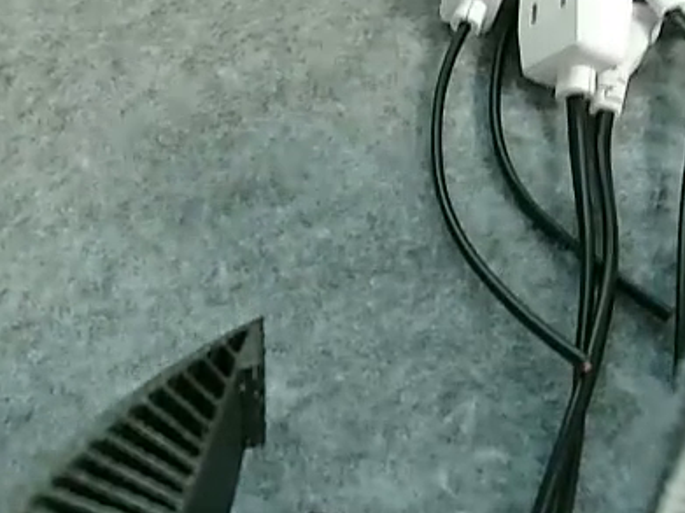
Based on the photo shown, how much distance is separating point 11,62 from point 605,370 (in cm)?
21.6

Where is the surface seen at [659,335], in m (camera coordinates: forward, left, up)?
(0.204, -0.079, -0.020)

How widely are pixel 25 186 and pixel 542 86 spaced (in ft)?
0.54

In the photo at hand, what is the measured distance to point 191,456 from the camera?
0.10 m

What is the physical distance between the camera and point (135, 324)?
21.7 centimetres

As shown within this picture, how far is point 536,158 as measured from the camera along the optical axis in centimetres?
23.3

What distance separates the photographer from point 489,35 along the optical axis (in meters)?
0.26

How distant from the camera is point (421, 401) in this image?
20.0 cm

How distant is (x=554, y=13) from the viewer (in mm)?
227

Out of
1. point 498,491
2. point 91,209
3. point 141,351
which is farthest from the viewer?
point 91,209

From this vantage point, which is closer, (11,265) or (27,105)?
(11,265)

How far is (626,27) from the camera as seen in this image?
225 millimetres

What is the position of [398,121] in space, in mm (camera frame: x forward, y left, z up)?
(244, -17, 42)

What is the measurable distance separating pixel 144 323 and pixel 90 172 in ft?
0.19

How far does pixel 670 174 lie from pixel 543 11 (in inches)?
2.32

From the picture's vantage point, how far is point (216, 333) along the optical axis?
0.21 metres

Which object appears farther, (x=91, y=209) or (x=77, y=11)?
(x=77, y=11)

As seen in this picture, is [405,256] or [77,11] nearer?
[405,256]

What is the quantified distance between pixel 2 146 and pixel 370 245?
0.13m

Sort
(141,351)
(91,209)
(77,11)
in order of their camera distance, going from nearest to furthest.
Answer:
(141,351) → (91,209) → (77,11)

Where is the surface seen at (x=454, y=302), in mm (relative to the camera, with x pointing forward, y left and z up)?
(213, -30, -12)

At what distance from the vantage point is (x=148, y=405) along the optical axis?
0.350 ft

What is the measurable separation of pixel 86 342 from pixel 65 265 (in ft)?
0.09
